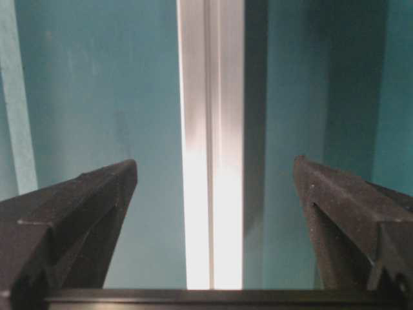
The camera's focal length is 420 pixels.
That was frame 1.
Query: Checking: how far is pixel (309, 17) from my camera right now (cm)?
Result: 23.1
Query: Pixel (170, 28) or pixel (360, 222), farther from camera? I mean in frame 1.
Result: pixel (170, 28)
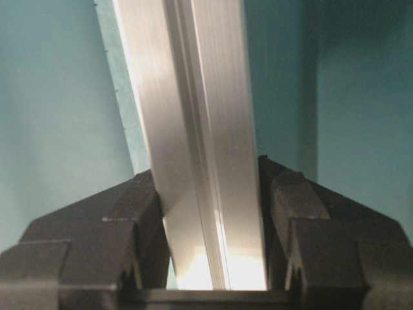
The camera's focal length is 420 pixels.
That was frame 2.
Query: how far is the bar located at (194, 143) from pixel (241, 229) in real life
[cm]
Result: 2.9
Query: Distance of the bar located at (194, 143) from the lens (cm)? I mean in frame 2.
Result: 11.4
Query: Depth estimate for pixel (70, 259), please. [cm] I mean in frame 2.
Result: 7.9
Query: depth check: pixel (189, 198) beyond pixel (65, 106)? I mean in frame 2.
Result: nope
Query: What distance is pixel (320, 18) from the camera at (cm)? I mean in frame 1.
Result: 23.2
